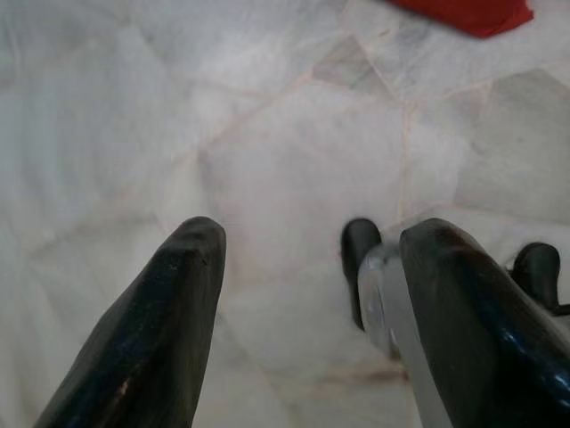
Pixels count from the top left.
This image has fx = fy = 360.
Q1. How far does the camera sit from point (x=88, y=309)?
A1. Approx. 25.7 in.

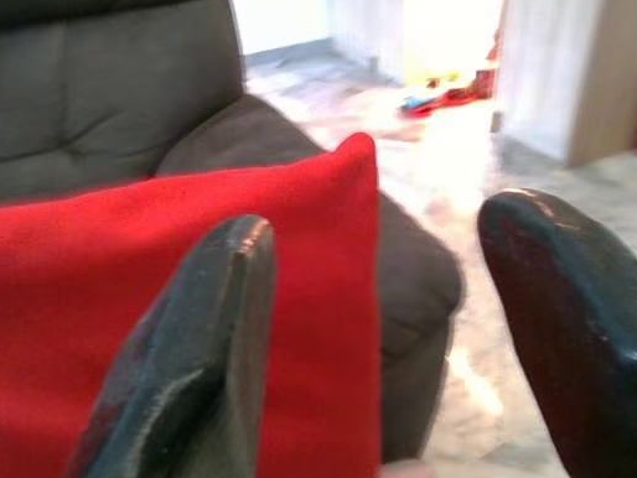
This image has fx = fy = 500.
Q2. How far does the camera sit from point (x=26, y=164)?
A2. Approx. 32.3 in.

